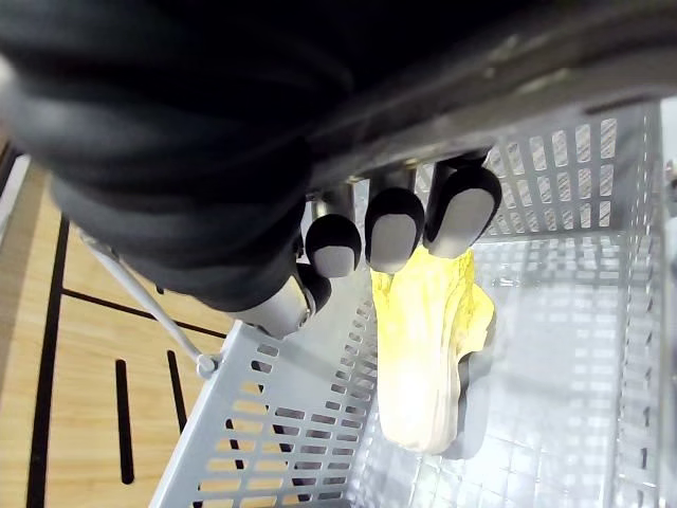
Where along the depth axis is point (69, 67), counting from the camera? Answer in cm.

4.1 cm

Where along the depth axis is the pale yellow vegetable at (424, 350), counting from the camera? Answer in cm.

25.4 cm

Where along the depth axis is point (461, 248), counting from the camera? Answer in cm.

11.1 cm

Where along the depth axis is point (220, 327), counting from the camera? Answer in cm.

78.4 cm

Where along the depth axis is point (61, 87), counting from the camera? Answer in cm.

4.3 cm

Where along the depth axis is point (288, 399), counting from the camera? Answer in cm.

25.0 cm

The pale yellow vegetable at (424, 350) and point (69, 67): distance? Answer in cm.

25.7 cm

